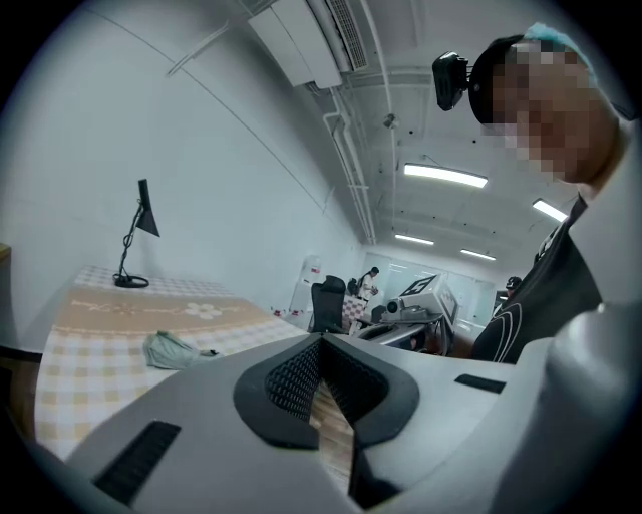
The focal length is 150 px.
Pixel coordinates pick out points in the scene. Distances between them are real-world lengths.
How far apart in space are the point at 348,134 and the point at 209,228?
180.8 cm

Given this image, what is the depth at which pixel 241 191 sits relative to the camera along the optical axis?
1208 millimetres

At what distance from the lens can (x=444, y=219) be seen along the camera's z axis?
380.6 cm

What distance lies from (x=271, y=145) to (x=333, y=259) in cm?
249.8

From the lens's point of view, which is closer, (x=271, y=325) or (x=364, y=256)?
(x=271, y=325)

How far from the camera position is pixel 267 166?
1.370 metres

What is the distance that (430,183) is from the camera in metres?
2.812

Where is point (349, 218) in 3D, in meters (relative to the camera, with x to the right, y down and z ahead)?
(0.728, -0.992, 3.693)

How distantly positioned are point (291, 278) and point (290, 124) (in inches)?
79.52

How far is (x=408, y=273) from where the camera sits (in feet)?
15.599

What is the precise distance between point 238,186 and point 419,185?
3.753 meters

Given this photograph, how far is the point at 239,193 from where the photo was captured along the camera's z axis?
119.8 cm

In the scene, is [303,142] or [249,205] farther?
[303,142]

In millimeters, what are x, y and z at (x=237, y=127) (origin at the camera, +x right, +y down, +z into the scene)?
(-713, -1115, 964)

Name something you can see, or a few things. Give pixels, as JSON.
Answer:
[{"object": "umbrella", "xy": [169, 348]}]

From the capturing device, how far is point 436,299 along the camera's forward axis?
163 millimetres

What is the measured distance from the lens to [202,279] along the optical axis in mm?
1049

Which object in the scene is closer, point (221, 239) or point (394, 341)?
point (394, 341)
